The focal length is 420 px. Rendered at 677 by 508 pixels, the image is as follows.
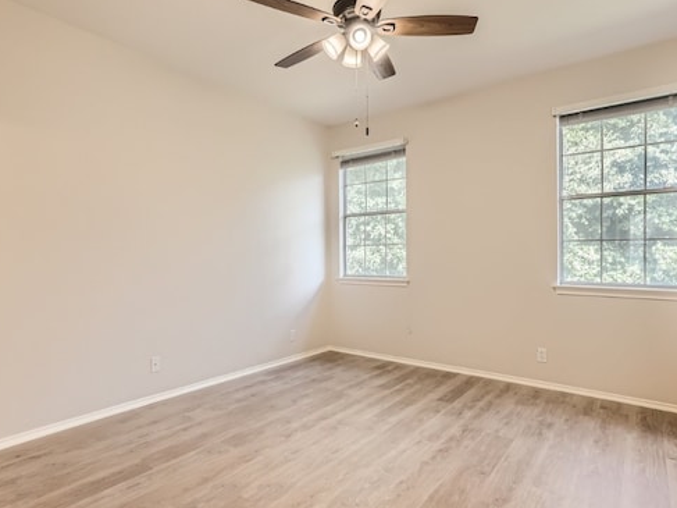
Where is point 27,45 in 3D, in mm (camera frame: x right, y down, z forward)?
(-2046, -1369, 2588)

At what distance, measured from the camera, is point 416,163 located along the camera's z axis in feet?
14.9

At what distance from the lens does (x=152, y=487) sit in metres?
2.12

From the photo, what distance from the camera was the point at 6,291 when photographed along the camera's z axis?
8.25ft

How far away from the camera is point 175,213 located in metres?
3.52

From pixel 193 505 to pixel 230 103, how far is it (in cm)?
336

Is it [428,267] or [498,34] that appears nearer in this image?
[498,34]

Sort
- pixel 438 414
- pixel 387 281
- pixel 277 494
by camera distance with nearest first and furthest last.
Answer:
pixel 277 494 → pixel 438 414 → pixel 387 281

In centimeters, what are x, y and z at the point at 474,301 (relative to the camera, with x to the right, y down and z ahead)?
(132, 46, 418)

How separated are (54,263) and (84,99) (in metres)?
1.20

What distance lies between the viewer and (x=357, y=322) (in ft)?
16.5

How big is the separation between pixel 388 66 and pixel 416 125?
6.04ft

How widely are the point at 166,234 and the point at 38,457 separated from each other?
1766mm

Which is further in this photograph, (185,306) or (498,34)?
(185,306)

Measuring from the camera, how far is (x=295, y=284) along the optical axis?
475 centimetres

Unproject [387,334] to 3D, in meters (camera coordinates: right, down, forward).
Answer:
(0.54, 0.91, 4.78)

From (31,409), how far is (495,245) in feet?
12.9

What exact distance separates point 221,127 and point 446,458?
3295mm

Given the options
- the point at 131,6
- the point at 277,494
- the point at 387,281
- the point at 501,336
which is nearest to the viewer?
the point at 277,494

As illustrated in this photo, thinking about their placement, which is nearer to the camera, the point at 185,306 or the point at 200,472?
the point at 200,472

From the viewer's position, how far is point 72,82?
9.31 ft

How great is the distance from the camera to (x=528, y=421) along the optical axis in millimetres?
3054

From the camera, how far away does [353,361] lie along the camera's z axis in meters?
4.70
